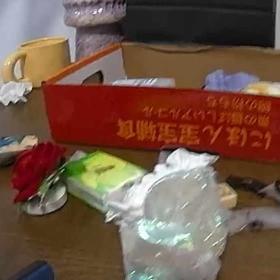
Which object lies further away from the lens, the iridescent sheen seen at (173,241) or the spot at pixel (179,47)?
spot at pixel (179,47)
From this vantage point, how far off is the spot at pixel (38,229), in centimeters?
27.9
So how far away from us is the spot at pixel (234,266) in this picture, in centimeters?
22.8
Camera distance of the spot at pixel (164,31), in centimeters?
62.5
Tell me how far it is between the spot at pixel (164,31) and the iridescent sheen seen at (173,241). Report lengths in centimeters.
50.0
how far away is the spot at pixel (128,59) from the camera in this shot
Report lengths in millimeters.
592
